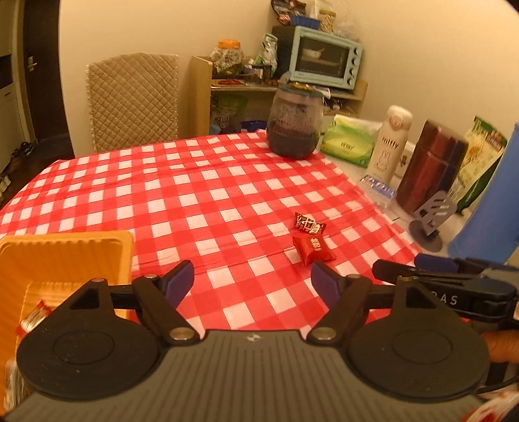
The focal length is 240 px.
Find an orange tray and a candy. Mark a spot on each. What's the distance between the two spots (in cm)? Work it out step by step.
Orange tray: pixel (65, 256), depth ≈ 21.9 cm
Candy: pixel (309, 224), depth ≈ 36.5 cm
Offset across the image ≈ 31.2 cm
Depth offset = 36.5 - 21.9 = 14.6 cm
Straight-line distance = sqrt(offset across the image^2 + depth offset^2) = sqrt(31.2^2 + 14.6^2) = 34.4 cm
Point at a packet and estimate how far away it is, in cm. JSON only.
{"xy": [313, 249], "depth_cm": 31.0}
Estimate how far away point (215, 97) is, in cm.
126.5
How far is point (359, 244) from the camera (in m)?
0.359
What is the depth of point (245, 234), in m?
0.352
